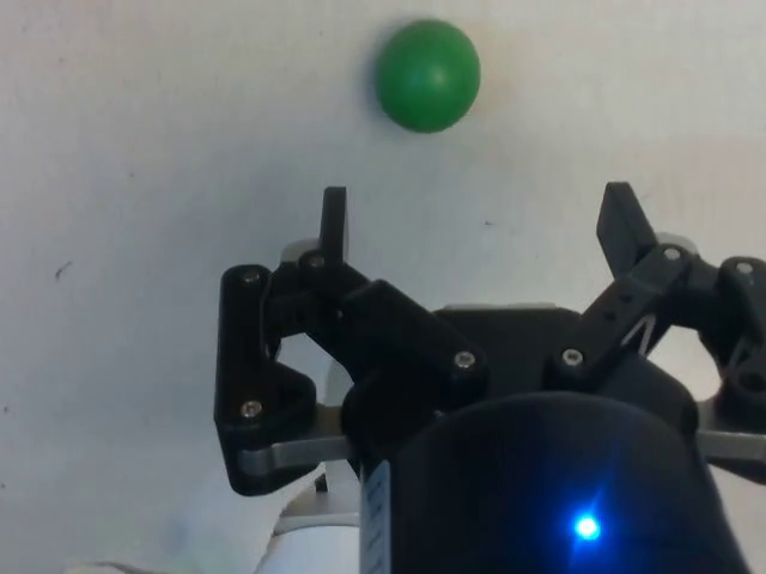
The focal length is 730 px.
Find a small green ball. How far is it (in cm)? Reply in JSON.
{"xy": [427, 74], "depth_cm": 28.4}
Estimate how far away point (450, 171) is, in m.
0.356
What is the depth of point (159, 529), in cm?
55.7
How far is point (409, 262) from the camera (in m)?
0.393
